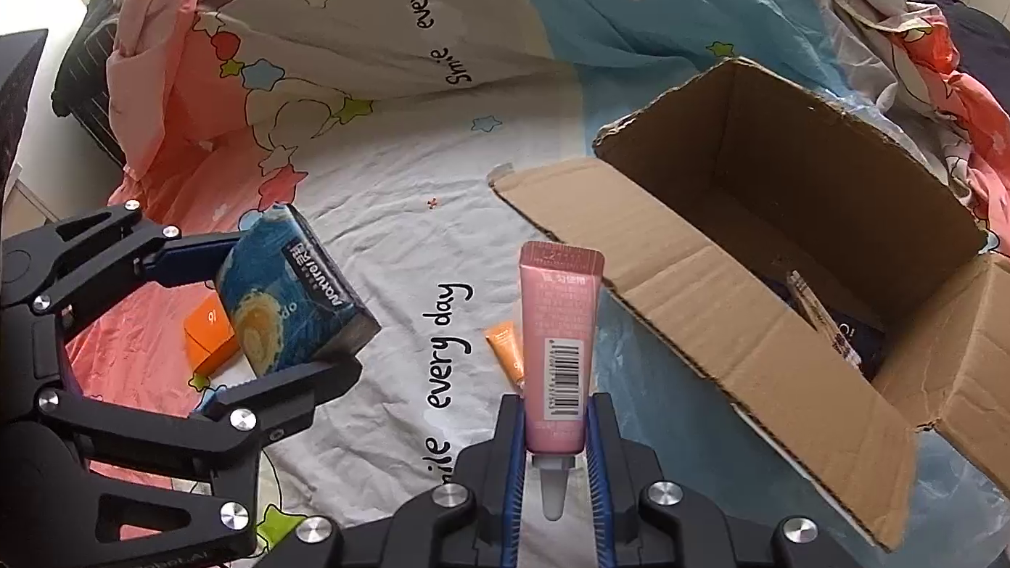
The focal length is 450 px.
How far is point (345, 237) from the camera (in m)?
0.442
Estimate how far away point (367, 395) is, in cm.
35.9
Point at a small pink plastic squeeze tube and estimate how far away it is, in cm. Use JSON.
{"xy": [558, 276], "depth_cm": 12.3}
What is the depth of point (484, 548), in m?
0.070
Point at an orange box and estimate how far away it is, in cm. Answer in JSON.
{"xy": [211, 344], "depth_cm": 37.6}
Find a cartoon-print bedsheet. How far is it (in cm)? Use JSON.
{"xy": [344, 50], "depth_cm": 45.1}
